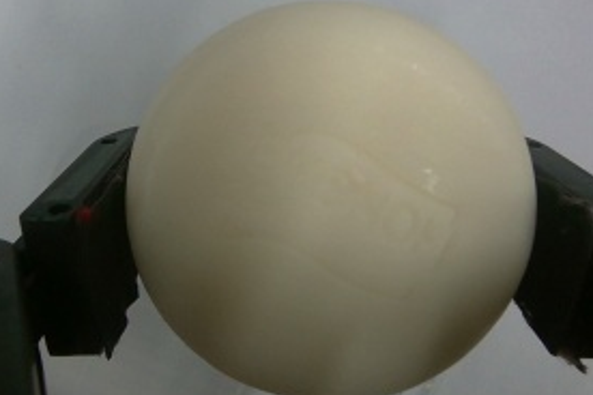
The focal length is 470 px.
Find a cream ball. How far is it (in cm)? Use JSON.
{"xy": [331, 196], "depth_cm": 6.0}
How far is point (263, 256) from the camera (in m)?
0.062
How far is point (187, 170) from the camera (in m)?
0.065
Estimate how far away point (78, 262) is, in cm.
6.8
